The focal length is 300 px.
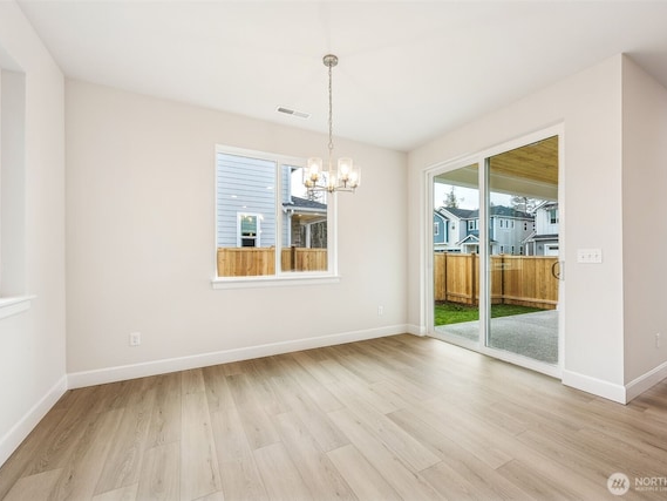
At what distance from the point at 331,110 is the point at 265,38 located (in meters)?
1.10

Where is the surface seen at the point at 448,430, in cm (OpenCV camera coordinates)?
(79, 123, 202)

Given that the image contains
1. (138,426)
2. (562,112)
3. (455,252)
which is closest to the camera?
(138,426)

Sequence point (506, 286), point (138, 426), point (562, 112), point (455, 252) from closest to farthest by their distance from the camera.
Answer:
point (138, 426) → point (562, 112) → point (506, 286) → point (455, 252)

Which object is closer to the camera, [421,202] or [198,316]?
[198,316]

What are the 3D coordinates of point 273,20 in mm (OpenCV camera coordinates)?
(-405, -1569, 2040)

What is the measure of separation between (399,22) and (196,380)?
11.3ft

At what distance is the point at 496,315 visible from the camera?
11.4ft

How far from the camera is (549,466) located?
5.41ft

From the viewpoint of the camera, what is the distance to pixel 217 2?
1.91m

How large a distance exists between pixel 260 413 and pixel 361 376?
42.4 inches

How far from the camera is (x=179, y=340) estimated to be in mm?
3131

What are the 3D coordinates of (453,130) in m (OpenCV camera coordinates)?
(1.56, -1.55, 3.82)

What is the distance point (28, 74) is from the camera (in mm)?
2117

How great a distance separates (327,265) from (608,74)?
332 centimetres

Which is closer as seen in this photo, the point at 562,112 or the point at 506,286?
the point at 562,112

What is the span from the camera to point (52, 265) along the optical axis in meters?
2.45

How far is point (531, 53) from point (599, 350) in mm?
2497

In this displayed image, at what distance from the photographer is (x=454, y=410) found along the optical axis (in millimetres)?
2283

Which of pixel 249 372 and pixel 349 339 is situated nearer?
pixel 249 372

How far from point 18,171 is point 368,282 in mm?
3597

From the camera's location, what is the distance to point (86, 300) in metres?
2.78

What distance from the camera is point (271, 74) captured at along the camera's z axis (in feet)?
8.70
